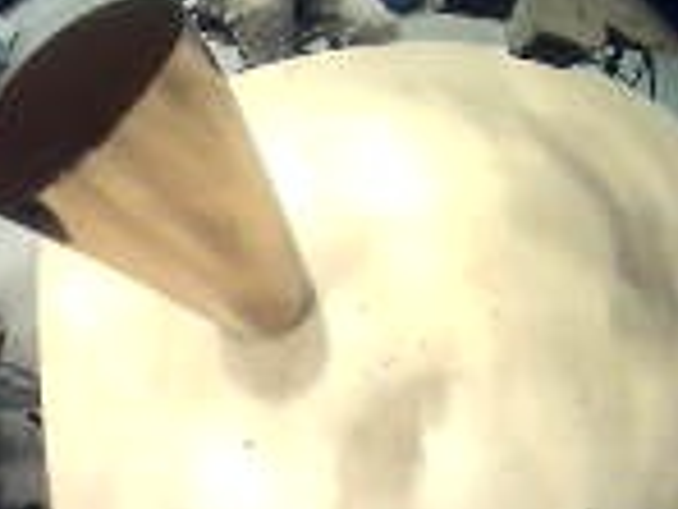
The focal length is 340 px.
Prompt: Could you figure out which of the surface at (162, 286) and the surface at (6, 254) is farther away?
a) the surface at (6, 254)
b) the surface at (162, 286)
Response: a

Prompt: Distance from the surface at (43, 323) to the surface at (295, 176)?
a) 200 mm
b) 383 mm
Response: b

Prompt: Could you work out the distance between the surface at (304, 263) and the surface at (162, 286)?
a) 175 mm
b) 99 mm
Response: a

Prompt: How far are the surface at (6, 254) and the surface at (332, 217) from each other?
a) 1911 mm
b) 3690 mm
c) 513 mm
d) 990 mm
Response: a

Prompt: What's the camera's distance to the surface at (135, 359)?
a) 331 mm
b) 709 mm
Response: a

